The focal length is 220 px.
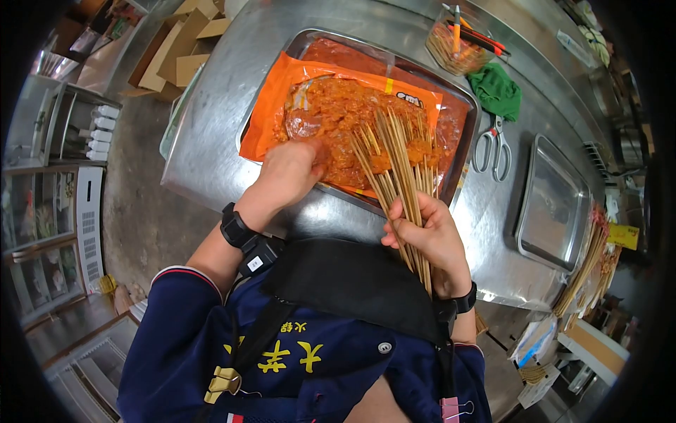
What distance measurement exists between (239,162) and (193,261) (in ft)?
0.663

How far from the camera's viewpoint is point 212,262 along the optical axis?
0.865ft

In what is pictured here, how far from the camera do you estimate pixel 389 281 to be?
8.94 inches

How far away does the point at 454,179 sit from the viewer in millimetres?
335

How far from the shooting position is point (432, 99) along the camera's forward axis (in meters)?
0.313

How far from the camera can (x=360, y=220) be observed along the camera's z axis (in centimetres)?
37.4

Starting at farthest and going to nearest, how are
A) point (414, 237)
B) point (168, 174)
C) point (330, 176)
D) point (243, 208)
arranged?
1. point (168, 174)
2. point (330, 176)
3. point (243, 208)
4. point (414, 237)

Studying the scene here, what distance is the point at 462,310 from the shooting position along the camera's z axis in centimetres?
24.1

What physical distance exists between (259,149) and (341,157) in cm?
13.5

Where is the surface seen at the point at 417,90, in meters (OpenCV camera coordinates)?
(0.149, -0.203, 0.310)

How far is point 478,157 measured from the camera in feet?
1.173

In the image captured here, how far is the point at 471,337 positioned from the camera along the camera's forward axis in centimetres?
26.0

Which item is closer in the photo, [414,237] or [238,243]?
[414,237]

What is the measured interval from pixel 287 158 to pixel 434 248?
0.206m

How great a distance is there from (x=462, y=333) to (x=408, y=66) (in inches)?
18.63

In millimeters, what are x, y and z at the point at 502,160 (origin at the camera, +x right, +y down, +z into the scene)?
(386, -110, 366)

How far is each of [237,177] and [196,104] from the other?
0.215 metres

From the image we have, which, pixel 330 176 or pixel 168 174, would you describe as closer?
pixel 330 176

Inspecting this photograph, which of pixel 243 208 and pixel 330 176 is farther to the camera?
pixel 330 176

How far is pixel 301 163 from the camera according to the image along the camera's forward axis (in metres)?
0.268

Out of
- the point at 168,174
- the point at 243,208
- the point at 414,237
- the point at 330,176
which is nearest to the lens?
the point at 414,237

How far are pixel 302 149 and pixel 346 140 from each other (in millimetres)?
86

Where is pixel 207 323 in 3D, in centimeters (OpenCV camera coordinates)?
(-11.3, 10.5, 15.7)
